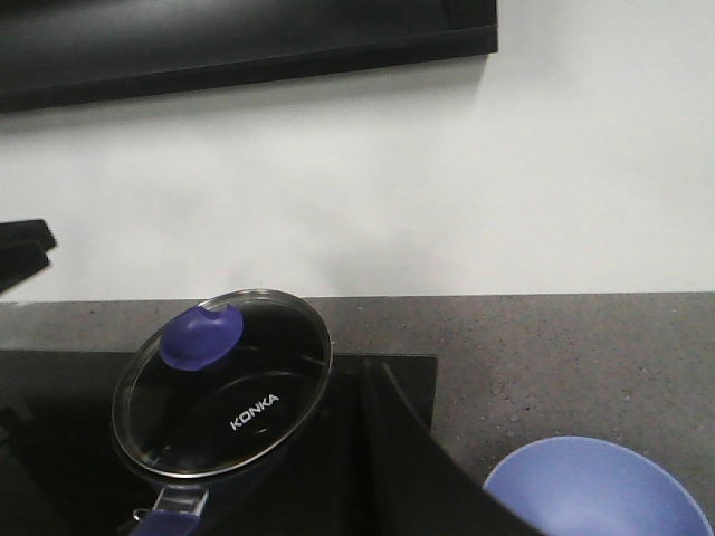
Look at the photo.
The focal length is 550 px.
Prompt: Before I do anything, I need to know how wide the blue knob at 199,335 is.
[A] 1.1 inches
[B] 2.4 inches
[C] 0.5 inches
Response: [B]

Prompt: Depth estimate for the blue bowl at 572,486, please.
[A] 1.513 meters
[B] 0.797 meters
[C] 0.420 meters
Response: [C]

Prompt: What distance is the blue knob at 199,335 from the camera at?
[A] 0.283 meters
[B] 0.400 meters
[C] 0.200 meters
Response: [B]

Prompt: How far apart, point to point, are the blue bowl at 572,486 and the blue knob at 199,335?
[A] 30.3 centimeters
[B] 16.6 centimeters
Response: [A]

